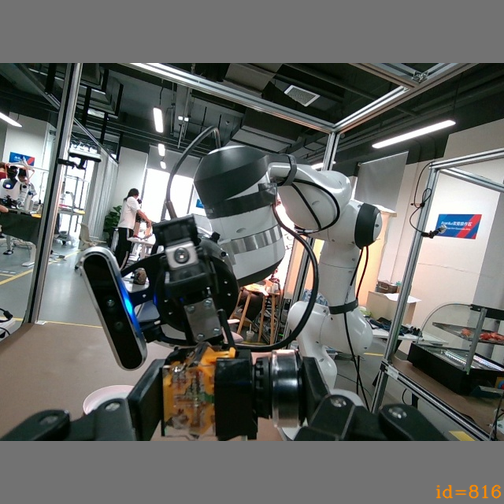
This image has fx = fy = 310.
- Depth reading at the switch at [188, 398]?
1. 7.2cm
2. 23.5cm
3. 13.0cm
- 3.
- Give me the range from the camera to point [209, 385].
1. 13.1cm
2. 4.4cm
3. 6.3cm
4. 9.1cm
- 1.
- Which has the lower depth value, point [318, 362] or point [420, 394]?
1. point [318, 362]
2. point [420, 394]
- 1.
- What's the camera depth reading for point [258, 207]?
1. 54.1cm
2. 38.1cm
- 2.
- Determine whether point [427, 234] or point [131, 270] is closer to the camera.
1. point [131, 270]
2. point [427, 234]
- 1.
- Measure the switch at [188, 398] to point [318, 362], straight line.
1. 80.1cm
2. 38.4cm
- 1.
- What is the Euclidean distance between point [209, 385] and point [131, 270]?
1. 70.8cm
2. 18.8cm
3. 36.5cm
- 2.
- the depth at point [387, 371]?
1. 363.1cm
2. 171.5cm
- 2.
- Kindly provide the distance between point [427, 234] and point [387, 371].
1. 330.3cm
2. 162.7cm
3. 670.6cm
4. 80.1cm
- 4.
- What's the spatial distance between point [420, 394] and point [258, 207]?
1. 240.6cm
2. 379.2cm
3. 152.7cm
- 3.
